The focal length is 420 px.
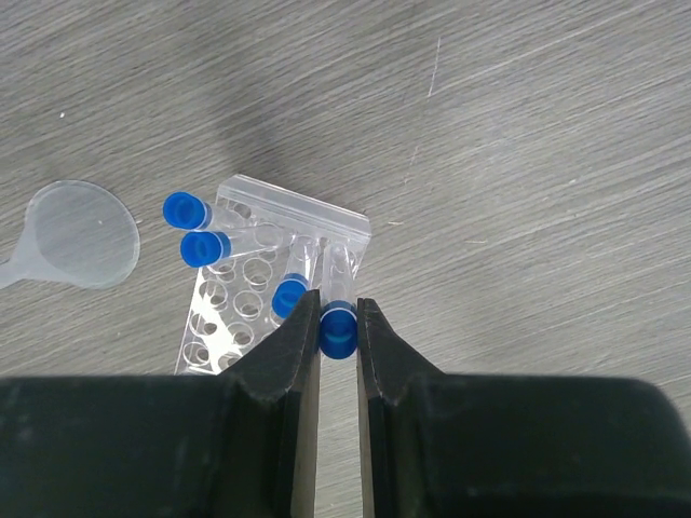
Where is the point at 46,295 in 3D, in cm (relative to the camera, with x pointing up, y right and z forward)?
(-2.2, -17.9, 25.0)

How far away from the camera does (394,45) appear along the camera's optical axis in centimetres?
20.6

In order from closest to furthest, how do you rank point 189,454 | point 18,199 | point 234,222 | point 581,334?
point 189,454 < point 234,222 < point 18,199 < point 581,334

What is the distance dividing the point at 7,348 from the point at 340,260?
21.9 centimetres

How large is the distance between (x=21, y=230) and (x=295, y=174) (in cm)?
16.0

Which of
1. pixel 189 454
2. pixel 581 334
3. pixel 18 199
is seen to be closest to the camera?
pixel 189 454

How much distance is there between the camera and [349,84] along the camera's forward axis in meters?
0.212

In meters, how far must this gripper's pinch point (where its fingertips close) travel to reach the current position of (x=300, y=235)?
0.081

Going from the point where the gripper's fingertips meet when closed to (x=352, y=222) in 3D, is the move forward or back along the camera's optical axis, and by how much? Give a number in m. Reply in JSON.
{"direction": "forward", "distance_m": 0.077}

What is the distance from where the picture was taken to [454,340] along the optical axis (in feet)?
0.857

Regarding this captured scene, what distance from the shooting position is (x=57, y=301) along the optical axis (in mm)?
251

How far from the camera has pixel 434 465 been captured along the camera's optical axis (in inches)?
1.47

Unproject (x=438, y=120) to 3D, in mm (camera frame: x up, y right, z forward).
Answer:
(72, 47, 218)

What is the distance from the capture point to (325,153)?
22.4cm

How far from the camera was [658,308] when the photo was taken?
0.834 feet

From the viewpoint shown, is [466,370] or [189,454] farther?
[466,370]

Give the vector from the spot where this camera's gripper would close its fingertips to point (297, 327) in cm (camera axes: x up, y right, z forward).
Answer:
(0.0, -1.0, -3.9)

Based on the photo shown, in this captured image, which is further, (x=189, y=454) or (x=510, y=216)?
(x=510, y=216)

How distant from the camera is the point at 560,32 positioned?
20.5cm

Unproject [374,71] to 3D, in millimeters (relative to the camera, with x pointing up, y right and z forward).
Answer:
(93, 13, 211)

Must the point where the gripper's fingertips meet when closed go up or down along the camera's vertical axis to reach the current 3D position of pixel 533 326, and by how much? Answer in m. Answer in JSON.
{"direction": "down", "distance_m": 0.024}

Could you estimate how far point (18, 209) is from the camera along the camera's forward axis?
23.3 cm

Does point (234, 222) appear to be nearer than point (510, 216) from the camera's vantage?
Yes

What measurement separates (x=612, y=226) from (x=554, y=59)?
0.097 m

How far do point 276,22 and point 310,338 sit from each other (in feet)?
0.553

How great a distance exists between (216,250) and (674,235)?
24.9 centimetres
